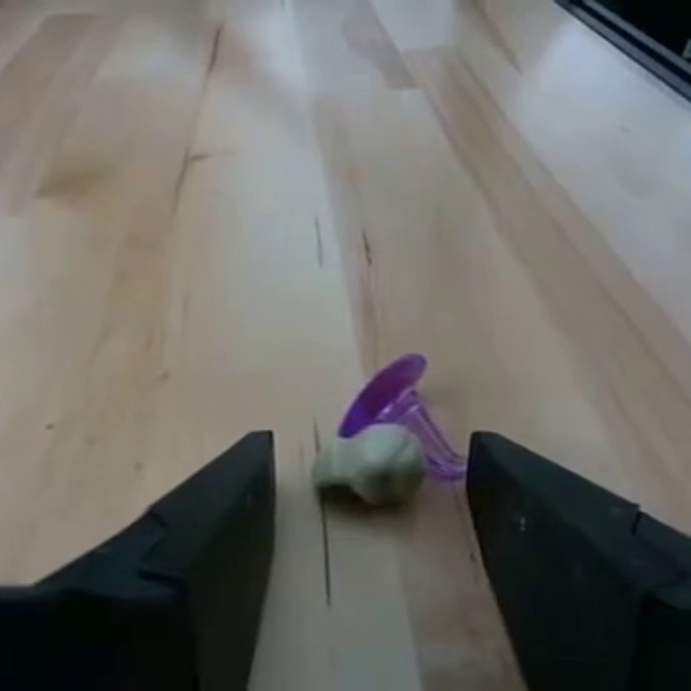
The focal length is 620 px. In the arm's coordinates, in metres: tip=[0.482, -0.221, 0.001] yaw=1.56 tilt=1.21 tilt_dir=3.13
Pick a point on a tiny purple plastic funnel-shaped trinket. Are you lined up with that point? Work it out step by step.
Tiny purple plastic funnel-shaped trinket: at (394, 407)
Spot straight below the gripper: (375, 459)
Error right in the image ~ 0.004 m
Error up in the image ~ 0.007 m
Image right, in the arm's axes = (cos(yaw), sin(yaw)) = (cos(1.56), sin(1.56)) = (0.011, 1.000)
Image up, in the arm's axes = (-sin(yaw), cos(yaw)) = (-1.000, 0.011)
Move = error right * image right + error up * image up = 0.004 * (0.011, 1.000) + 0.007 * (-1.000, 0.011) = (-0.007, 0.004) m
Target = tip + move = (0.482, -0.221) + (-0.007, 0.004) = (0.475, -0.217) m
Distance to move = sqrt((-0.007)**2 + 0.004**2) = 0.008 m
Lined up (within 0.02 m)? 0.008 < 0.02, so yes
